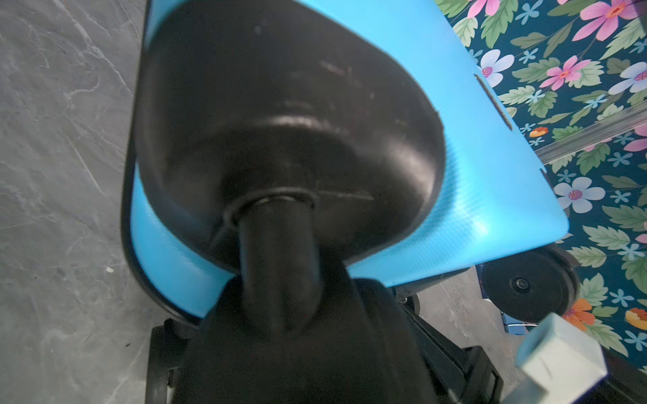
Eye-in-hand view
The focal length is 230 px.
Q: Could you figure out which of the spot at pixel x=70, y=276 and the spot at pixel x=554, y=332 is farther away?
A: The spot at pixel x=70, y=276
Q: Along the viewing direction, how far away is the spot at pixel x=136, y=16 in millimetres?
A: 303 mm
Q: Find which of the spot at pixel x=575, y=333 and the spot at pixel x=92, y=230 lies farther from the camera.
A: The spot at pixel x=92, y=230
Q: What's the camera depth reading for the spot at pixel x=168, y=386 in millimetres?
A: 65 mm
